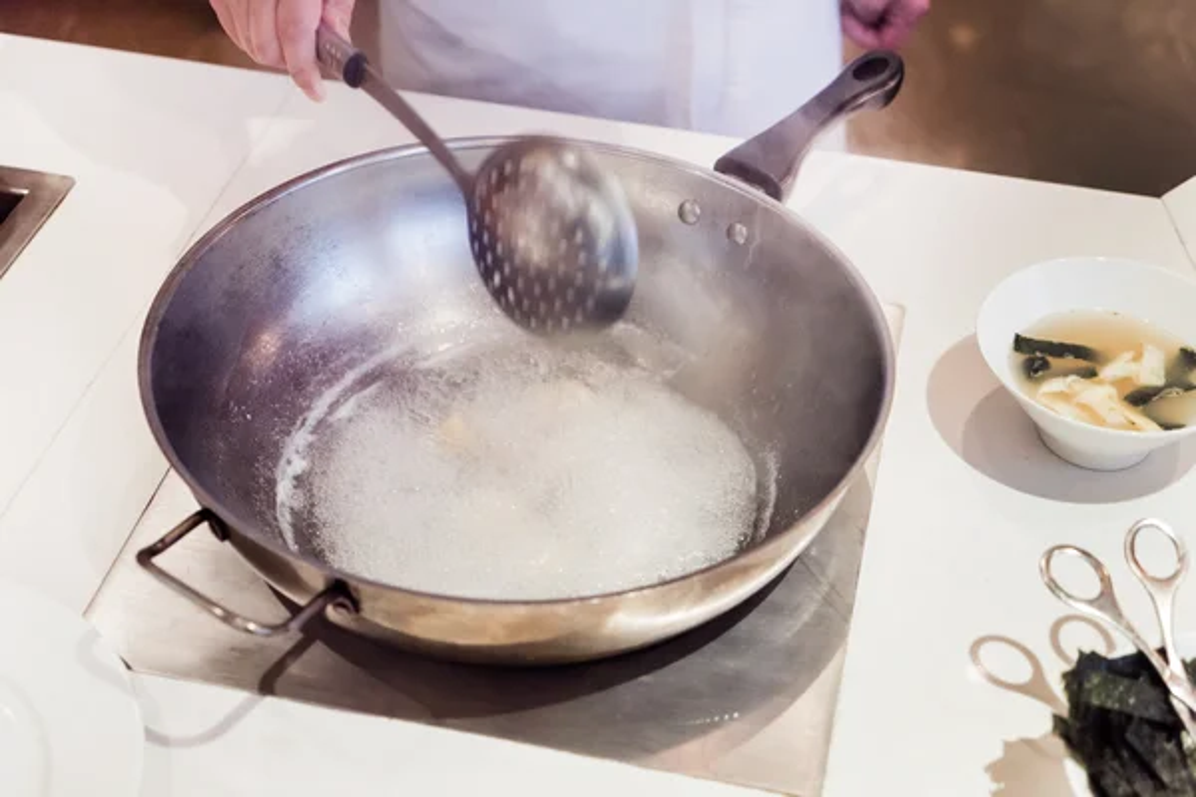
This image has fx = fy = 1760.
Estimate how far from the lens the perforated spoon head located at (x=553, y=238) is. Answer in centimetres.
88.3 centimetres
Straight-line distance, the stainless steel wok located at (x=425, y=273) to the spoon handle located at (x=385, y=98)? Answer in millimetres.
124 millimetres
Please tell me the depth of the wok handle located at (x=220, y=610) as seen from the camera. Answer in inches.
28.2 inches
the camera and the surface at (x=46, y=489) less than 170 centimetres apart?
Yes
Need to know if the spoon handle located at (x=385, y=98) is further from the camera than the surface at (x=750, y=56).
No
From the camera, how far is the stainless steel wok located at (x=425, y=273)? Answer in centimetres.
97.6 centimetres
